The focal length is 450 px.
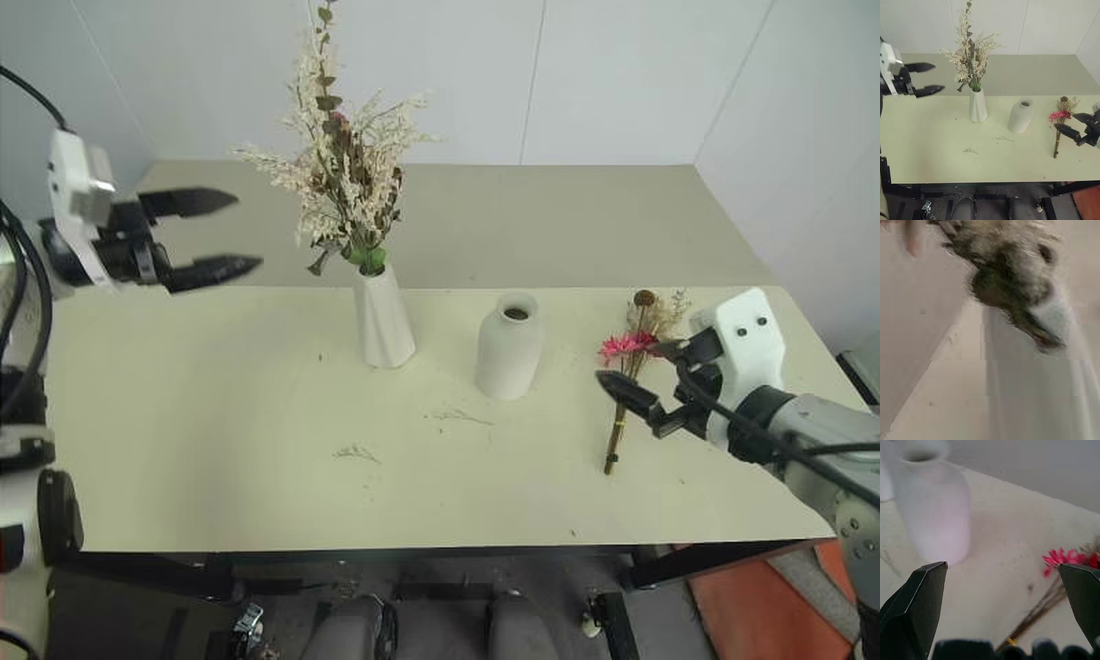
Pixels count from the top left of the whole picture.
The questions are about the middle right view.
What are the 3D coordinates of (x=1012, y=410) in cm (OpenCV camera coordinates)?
(1.2, 4.6, 25.8)

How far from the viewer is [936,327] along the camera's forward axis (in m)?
0.445

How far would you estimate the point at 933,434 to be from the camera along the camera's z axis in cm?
34.8

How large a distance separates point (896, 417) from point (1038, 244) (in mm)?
238

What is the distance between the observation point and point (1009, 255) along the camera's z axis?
6.87 inches

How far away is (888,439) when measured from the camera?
1.153 feet

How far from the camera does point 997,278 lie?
0.185 metres

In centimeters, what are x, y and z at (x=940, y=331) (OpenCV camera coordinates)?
(-5.0, 0.2, 43.9)

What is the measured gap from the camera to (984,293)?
192 mm

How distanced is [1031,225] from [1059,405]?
0.379 ft

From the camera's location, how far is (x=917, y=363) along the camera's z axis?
41.1cm

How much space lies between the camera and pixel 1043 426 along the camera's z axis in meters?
0.260

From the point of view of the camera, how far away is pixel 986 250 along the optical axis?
0.175 metres

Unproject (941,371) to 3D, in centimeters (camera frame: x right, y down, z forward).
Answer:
(-4.4, 3.8, 39.8)
